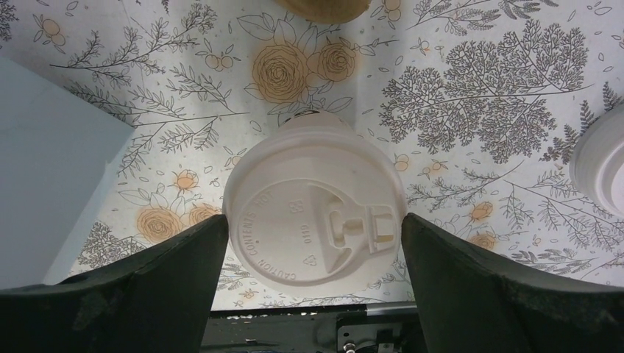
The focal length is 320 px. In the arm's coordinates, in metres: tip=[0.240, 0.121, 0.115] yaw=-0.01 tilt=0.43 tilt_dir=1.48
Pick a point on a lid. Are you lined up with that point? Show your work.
Lid: pixel (315, 200)
Going straight down, the gripper lands at: (313, 219)
Gap right in the image: about 0.001 m
Gap up in the image: about 0.018 m
Image right, in the arm's axes = (cos(yaw), sin(yaw)) = (cos(-0.01), sin(-0.01)) = (1.000, -0.010)
Image up, in the arm's axes = (-sin(yaw), cos(yaw)) = (0.010, 1.000)
Move = gap right * image right + gap up * image up = 0.001 * (1.000, -0.010) + 0.018 * (0.010, 1.000) = (0.001, 0.018) m
Goal = tip + move = (0.240, 0.121) + (0.001, 0.018) = (0.241, 0.139) m
Distance to move = sqrt(0.001^2 + 0.018^2) = 0.018 m
Lined up (within 0.02 m)? 0.018 < 0.02, so yes
